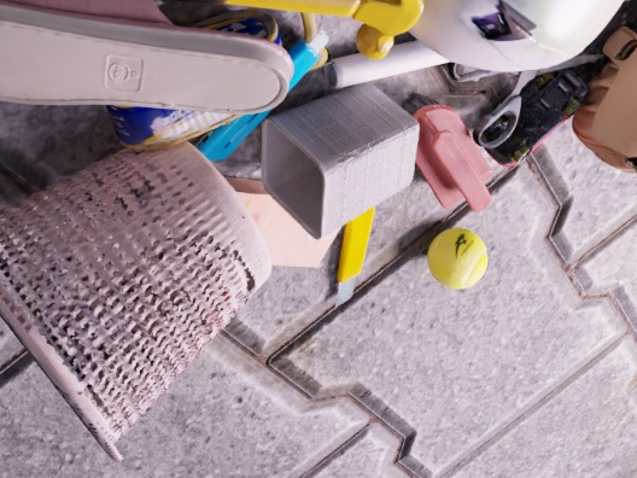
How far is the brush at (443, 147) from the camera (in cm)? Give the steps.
Edges: (411, 95), (486, 207)
True size parallel to the image plane ≈ 13.0 cm
Size in pixels = √((486 − 411)² + (207 − 95)²) = 135 px
Focal length ≈ 1110 px
Distance = focal length × true size ÷ size in pixels = 1110 × 13.0 ÷ 135 = 106.9 cm
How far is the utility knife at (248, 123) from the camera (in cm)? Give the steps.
Edges: (205, 157), (327, 35)
True size parallel to the image plane ≈ 14.4 cm
Size in pixels = √((327 − 205)² + (157 − 35)²) = 173 px
Distance = focal length × true size ÷ size in pixels = 1110 × 14.4 ÷ 173 = 92.4 cm
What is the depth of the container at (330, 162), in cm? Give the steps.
Edges: (271, 197), (402, 107)
True size parallel to the image plane ≈ 14.0 cm
Size in pixels = √((402 − 271)² + (197 − 107)²) = 159 px
Distance = focal length × true size ÷ size in pixels = 1110 × 14.0 ÷ 159 = 97.7 cm
